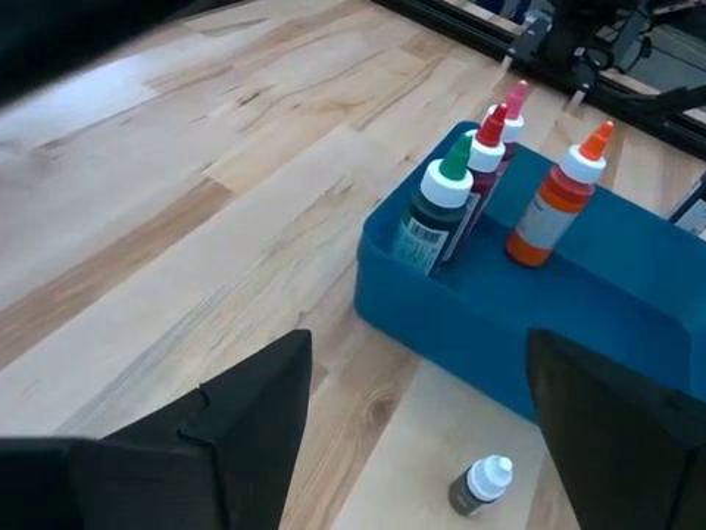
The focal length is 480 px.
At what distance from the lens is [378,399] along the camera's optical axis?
0.895ft

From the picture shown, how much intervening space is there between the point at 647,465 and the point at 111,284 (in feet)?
0.946

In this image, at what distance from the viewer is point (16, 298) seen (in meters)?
0.267

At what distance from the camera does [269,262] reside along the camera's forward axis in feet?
1.062

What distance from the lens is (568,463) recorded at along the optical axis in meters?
0.085

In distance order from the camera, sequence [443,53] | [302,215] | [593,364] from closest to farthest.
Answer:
[593,364], [302,215], [443,53]

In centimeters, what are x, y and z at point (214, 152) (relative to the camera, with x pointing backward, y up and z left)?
(-38.7, 9.0, 11.0)

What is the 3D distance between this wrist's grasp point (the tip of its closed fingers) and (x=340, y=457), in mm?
160

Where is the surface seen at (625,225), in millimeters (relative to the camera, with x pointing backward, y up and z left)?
(-360, 31, -214)

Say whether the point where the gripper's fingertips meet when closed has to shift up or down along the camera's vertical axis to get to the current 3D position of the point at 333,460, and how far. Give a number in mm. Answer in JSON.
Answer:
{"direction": "down", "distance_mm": 80}

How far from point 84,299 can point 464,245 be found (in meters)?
0.264

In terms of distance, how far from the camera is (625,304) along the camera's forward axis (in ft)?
1.227

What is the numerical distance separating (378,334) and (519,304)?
0.118m

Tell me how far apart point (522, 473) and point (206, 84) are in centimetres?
41.3

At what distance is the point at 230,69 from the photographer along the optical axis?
0.479 m

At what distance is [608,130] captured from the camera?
0.985ft

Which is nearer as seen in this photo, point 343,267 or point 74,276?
point 74,276

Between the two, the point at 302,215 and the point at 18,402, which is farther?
the point at 302,215

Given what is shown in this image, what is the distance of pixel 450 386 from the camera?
0.946 feet

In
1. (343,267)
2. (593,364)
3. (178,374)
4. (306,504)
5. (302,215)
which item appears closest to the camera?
(593,364)

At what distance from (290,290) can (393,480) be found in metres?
0.131

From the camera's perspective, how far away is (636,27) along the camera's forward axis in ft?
1.999

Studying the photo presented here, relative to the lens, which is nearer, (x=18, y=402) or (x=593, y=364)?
(x=593, y=364)

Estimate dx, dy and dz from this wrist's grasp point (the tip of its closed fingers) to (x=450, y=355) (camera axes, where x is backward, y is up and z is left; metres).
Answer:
(-0.173, -0.034, -0.042)

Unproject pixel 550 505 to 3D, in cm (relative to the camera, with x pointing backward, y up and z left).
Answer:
(-25.1, -13.1, -10.8)

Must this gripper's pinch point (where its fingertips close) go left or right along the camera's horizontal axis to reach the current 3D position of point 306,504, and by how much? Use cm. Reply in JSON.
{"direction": "left", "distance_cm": 3.8}

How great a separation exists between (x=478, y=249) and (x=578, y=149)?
0.105m
